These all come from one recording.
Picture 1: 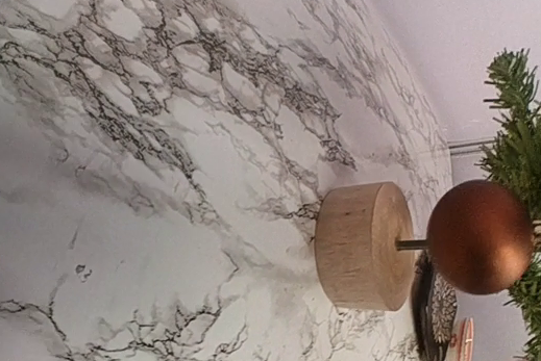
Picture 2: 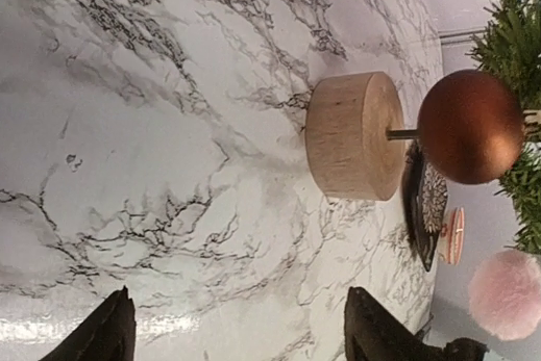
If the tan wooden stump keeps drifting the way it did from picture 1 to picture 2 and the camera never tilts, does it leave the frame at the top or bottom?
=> top
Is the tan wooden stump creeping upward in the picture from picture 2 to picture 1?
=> no
